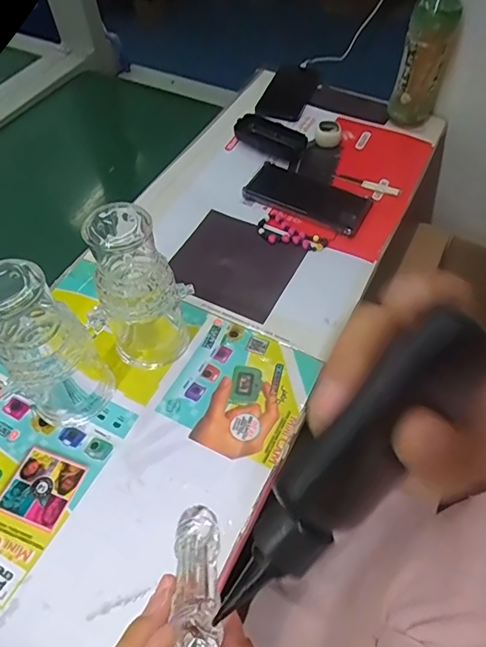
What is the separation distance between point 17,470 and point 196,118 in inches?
30.01

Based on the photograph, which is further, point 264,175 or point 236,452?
point 264,175

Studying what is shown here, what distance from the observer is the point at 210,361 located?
498mm

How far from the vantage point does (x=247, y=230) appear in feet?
1.986

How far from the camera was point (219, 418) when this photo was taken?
0.459m

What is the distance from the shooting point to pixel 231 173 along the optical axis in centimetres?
66.4

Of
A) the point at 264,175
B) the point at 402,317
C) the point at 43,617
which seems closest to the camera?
the point at 402,317

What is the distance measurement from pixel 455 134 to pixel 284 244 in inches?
13.13

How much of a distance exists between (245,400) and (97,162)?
2.242 feet

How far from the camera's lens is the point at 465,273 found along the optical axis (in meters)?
0.771

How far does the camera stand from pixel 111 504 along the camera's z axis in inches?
16.31

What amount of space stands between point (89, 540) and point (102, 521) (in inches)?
0.72

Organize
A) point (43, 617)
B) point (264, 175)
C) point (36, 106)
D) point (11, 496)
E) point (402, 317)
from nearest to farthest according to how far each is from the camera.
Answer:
point (402, 317)
point (43, 617)
point (11, 496)
point (264, 175)
point (36, 106)

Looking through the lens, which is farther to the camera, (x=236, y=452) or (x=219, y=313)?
(x=219, y=313)

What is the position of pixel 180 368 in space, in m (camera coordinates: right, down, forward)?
(-0.066, 0.048, 0.495)

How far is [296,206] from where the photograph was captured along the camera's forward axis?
2.068 ft

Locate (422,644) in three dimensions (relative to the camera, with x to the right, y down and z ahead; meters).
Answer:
(0.096, 0.172, 0.238)

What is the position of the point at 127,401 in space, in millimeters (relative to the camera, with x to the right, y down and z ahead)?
(-118, 80, 472)

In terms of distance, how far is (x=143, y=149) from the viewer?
3.467 ft

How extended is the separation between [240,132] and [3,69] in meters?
0.598

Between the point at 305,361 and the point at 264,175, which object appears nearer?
the point at 305,361

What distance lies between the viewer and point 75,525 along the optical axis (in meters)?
0.405

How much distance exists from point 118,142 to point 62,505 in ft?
2.420
